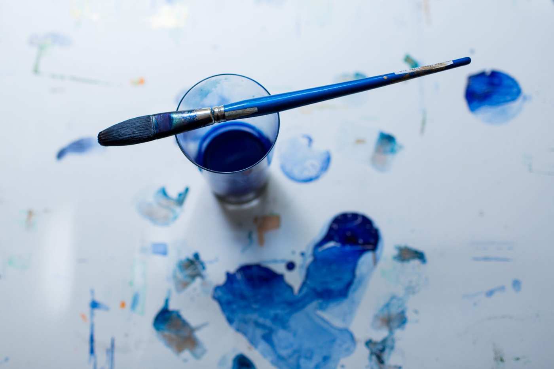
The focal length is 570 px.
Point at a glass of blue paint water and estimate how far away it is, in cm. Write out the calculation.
Position in the image: (230, 139)
Opposite edges: (217, 75), (243, 202)
Size in the image = sqrt((243 - 217)**2 + (202 - 75)**2) = 130 px
True size ~ 10.2 cm
Distance = focal length * true size / size in the image = 570 * 10.2 / 130 = 44.7 cm
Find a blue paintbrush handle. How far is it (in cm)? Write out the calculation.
Position in the image: (329, 91)
Opposite edges: (225, 114), (471, 61)
Size in the image = sqrt((471 - 225)**2 + (114 - 61)**2) = 252 px
True size ~ 16.2 cm
Distance = focal length * true size / size in the image = 570 * 16.2 / 252 = 36.6 cm
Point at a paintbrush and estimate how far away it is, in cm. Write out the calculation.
Position in the image: (253, 107)
Opposite edges: (98, 138), (469, 60)
Size in the image = sqrt((469 - 98)**2 + (138 - 60)**2) = 379 px
True size ~ 24.6 cm
Distance = focal length * true size / size in the image = 570 * 24.6 / 379 = 37.0 cm
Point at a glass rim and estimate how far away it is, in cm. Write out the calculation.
Position in the image: (246, 168)
Opposite edges: (225, 174), (232, 73)
Size in the image = sqrt((232 - 225)**2 + (174 - 73)**2) = 101 px
True size ~ 7.2 cm
Distance = focal length * true size / size in the image = 570 * 7.2 / 101 = 40.6 cm
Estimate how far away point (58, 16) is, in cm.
50.7
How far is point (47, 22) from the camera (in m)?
0.506
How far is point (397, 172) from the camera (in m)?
0.483
